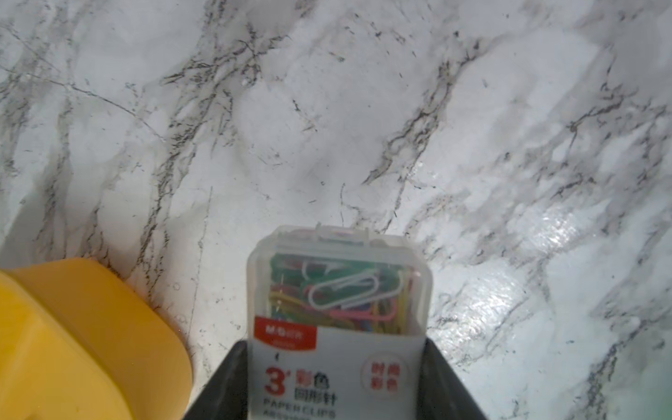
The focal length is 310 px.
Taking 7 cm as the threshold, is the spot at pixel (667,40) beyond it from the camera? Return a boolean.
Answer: true
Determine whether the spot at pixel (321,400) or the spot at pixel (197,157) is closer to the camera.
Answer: the spot at pixel (321,400)
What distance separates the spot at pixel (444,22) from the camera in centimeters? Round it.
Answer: 18 cm
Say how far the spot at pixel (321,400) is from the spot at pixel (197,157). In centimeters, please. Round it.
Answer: 18 cm
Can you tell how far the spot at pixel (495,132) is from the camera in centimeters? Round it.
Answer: 18 cm
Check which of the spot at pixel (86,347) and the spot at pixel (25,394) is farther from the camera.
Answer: the spot at pixel (25,394)
